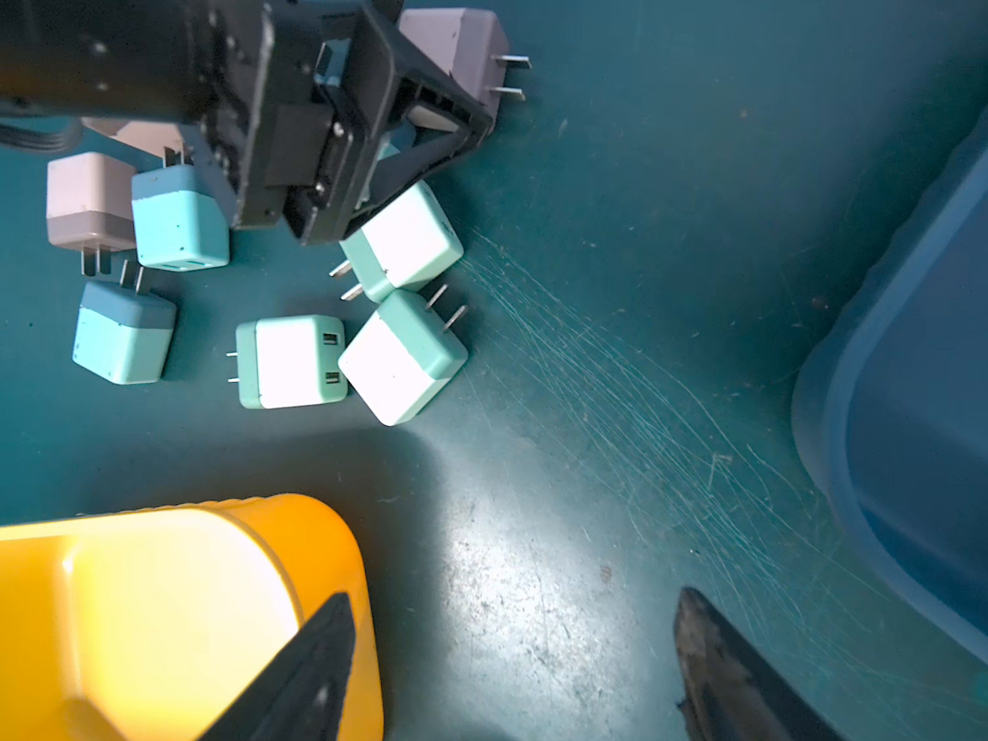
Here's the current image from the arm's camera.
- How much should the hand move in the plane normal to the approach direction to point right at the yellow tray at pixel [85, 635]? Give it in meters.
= left 0.264, down 0.172
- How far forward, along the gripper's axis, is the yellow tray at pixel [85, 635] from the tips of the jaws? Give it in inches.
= 4.6
